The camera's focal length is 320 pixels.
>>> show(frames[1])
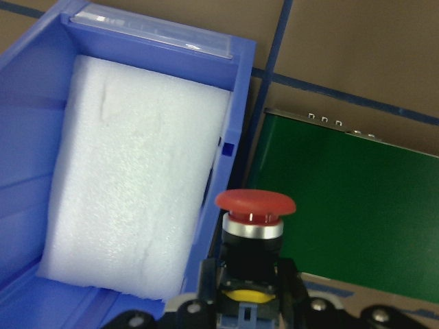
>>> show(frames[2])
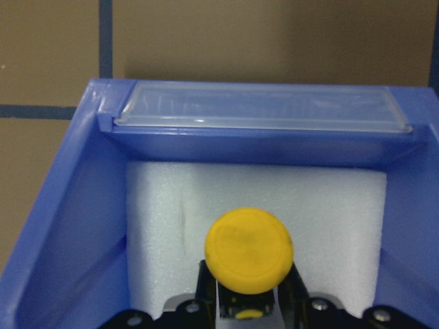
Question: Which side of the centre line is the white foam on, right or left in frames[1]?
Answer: left

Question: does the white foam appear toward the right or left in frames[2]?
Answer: right

